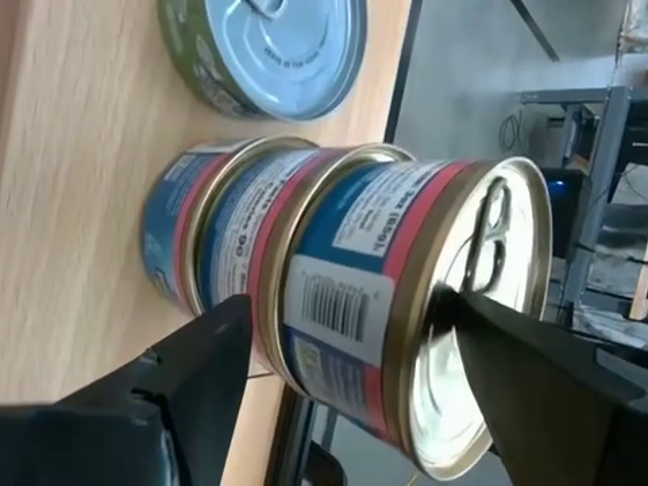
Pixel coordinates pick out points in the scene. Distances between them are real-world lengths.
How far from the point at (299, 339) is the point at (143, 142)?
4.0 inches
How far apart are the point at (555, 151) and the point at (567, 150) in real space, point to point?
3.6 inches
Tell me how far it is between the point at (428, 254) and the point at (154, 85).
5.0 inches
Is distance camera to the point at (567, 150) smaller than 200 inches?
Yes
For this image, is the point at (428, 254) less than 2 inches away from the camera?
No
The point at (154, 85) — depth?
6.4 inches
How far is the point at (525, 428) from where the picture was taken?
3.1 inches
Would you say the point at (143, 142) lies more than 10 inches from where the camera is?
No
